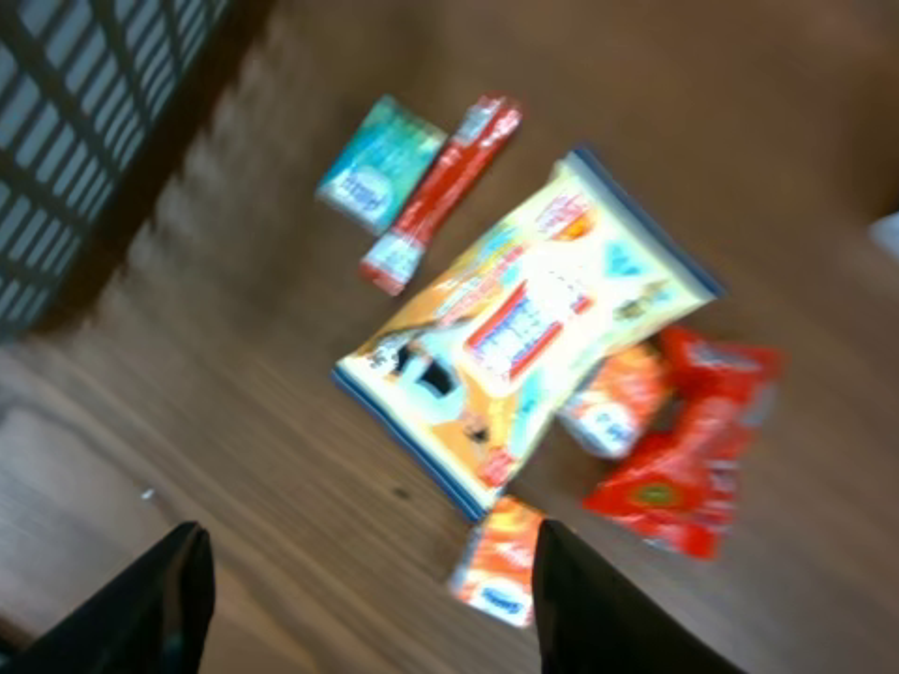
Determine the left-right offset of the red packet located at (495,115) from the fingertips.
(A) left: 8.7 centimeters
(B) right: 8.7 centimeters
B
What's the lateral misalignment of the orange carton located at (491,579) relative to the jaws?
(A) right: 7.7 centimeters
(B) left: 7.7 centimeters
A
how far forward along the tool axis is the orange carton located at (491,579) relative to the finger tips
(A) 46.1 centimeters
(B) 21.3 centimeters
B
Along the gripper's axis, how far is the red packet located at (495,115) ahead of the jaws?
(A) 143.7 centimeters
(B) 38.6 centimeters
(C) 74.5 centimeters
B
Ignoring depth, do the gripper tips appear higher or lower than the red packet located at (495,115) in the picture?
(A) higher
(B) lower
B
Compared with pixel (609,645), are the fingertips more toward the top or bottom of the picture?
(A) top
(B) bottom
A
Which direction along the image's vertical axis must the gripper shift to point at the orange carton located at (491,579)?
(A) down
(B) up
A
